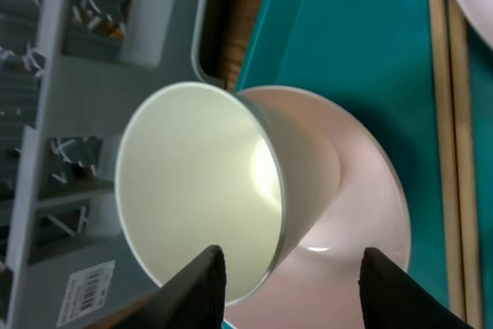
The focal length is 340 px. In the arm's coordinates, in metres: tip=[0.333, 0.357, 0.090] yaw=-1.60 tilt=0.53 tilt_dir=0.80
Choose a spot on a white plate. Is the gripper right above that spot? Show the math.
White plate: pixel (306, 298)
Going straight down, the gripper lands at: (356, 198)
Gap right in the image ≈ -0.017 m
Gap up in the image ≈ -0.046 m
Image right, in the arm's axes = (cos(yaw), sin(yaw)) = (cos(-1.60), sin(-1.60)) = (-0.029, -1.000)
Image up, in the arm's axes = (-sin(yaw), cos(yaw)) = (1.000, -0.029)
Move = gap right * image right + gap up * image up = -0.017 * (-0.029, -1.000) + (-0.046) * (1.000, -0.029) = (-0.046, 0.018) m
New position = tip + move = (0.333, 0.357) + (-0.046, 0.018) = (0.287, 0.375) m
Length of the move = sqrt((-0.046)^2 + 0.018^2) = 0.049 m
Lined up (within 0.02 m)? 0.049 >= 0.02, so no
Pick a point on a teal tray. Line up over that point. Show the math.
Teal tray: pixel (340, 45)
Going straight down, the gripper lands at: (356, 198)
Gap right in the image ≈ -0.013 m
Gap up in the image ≈ 0.080 m
Image right, in the arm's axes = (cos(yaw), sin(yaw)) = (cos(-1.60), sin(-1.60)) = (-0.029, -1.000)
Image up, in the arm's axes = (-sin(yaw), cos(yaw)) = (1.000, -0.029)
Move = gap right * image right + gap up * image up = -0.013 * (-0.029, -1.000) + 0.080 * (1.000, -0.029) = (0.080, 0.011) m
New position = tip + move = (0.333, 0.357) + (0.080, 0.011) = (0.413, 0.368) m
Length of the move = sqrt(0.080^2 + 0.011^2) = 0.081 m
Already lined up (within 0.02 m)? 0.081 >= 0.02, so no
